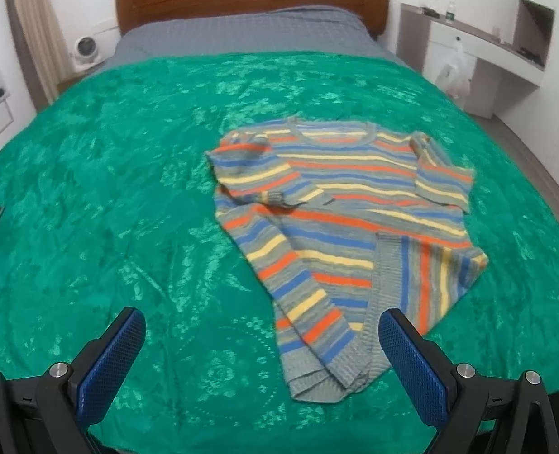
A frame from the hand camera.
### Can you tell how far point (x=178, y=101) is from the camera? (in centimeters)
It's 62.7cm away.

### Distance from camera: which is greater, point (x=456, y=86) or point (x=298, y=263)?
Point (x=456, y=86) is deeper.

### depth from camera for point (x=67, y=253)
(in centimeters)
31.3cm from the camera.

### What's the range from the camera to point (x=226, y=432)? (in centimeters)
Maybe 20.9cm.

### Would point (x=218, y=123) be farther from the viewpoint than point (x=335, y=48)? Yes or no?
No

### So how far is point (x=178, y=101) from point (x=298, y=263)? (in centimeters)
I'd say 55.7cm.

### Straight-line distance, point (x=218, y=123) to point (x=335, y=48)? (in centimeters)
I'd say 90.1cm.

